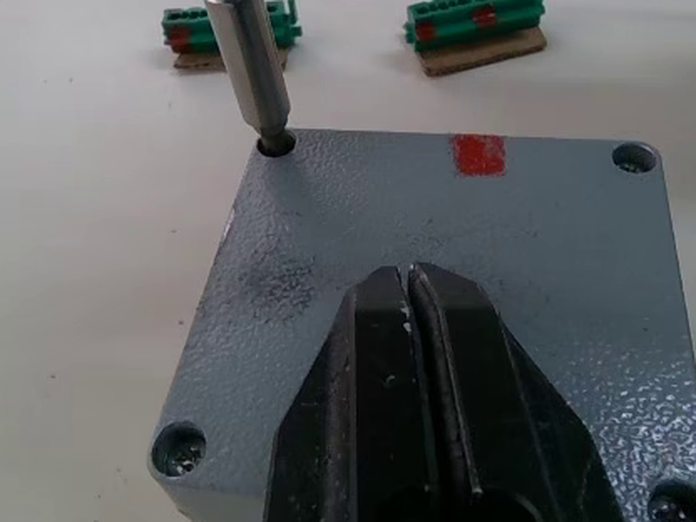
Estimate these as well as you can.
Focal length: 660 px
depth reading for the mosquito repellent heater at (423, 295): can't see any mosquito repellent heater
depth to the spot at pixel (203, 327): 104 mm
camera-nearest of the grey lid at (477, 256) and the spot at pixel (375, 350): the spot at pixel (375, 350)
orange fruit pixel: not visible
